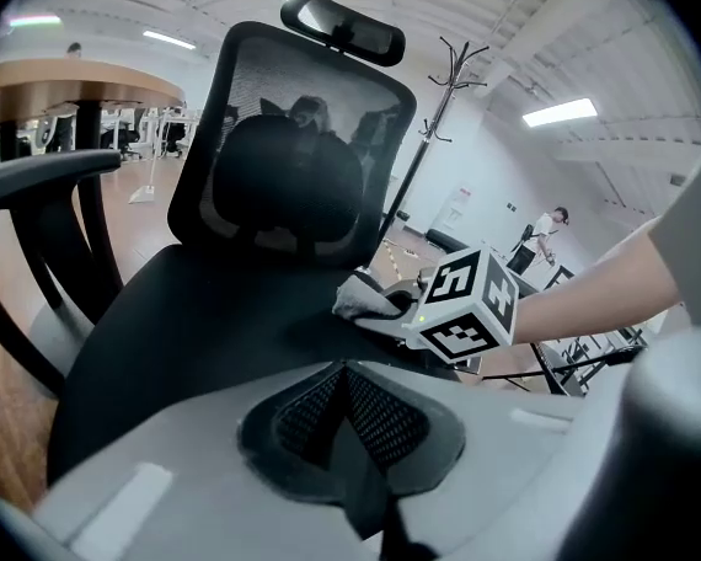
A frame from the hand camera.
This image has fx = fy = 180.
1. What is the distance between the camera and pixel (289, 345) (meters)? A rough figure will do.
Its depth is about 0.22 meters.
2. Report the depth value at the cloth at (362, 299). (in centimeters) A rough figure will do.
Estimated at 24 centimeters.
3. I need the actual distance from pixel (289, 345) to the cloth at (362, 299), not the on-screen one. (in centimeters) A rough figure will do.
It's about 11 centimeters.
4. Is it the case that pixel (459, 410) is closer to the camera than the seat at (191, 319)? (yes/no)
Yes.
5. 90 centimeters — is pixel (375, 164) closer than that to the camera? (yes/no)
Yes.
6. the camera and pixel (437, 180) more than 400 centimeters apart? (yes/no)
No.
